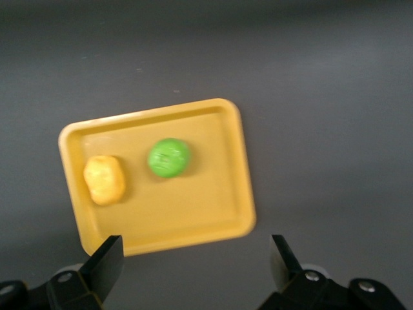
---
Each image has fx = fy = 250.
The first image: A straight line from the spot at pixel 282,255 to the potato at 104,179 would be 37.8 cm long.
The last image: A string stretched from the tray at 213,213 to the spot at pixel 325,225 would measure 23.5 cm.
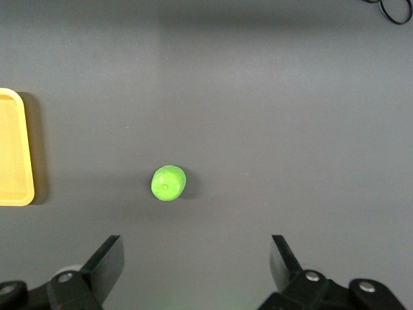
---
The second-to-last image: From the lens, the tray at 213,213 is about 49.9 cm away.
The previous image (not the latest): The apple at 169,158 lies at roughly 42.0 cm from the camera.
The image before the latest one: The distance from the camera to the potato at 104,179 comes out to 43.2 cm.
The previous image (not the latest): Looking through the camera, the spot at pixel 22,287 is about 9.9 cm away.
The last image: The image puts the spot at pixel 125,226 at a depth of 61.1 cm.
